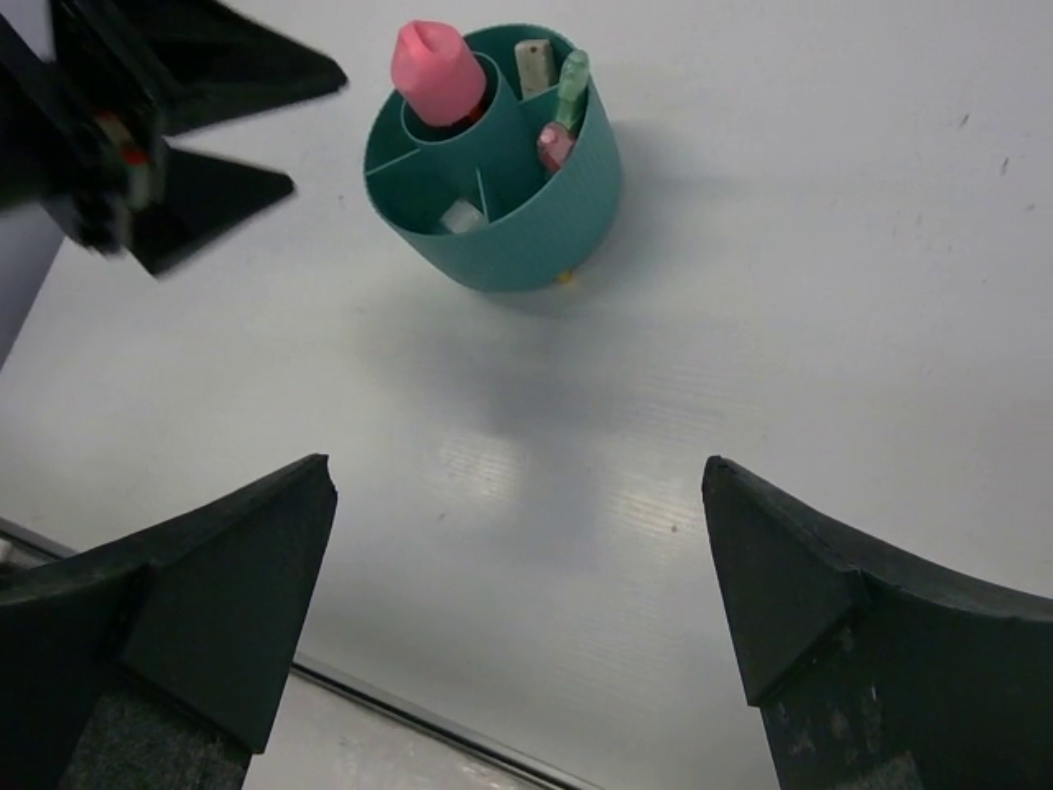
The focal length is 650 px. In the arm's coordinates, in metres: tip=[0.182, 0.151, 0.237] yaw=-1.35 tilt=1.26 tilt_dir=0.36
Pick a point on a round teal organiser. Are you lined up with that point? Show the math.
Round teal organiser: at (547, 223)
Going straight down, the gripper lands at: (700, 562)
Offset right in the image ≈ -0.055 m
Offset up in the image ≈ 0.176 m
Image right, in the arm's axes = (cos(yaw), sin(yaw)) = (cos(-1.35), sin(-1.35)) = (0.219, -0.976)
Image up, in the arm's axes = (-sin(yaw), cos(yaw)) = (0.976, 0.219)
Move = offset right · image right + offset up · image up = -0.055 · (0.219, -0.976) + 0.176 · (0.976, 0.219) = (0.160, 0.092) m
Target = tip + move = (0.182, 0.151) + (0.160, 0.092) = (0.342, 0.243) m
Distance to move = √(0.160² + 0.092²) = 0.185 m
Lined up (within 0.02 m)? 0.185 ≥ 0.02, so no
